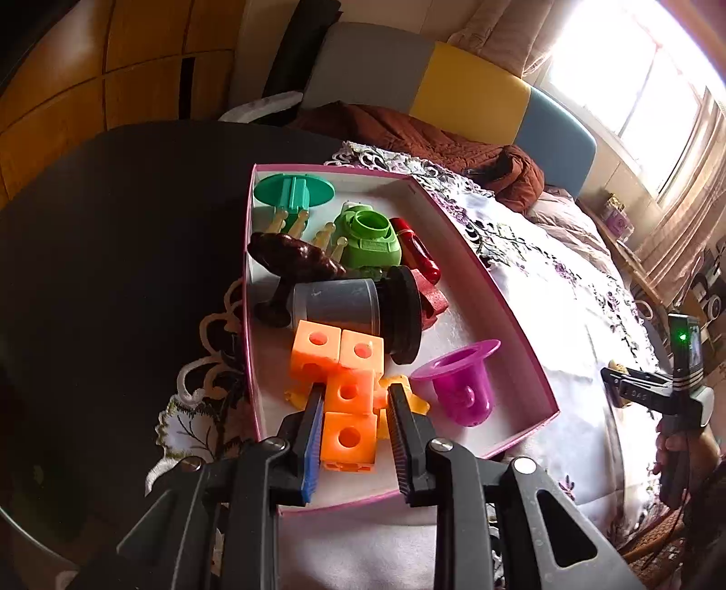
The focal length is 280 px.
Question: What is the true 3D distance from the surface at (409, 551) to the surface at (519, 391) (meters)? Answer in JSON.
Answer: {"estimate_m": 0.140}

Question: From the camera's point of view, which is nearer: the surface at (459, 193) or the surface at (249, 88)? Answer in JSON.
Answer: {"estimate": "surface at (459, 193)"}

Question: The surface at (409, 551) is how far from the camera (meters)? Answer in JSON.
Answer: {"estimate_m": 0.109}

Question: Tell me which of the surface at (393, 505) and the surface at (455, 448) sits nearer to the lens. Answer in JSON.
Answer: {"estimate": "surface at (455, 448)"}

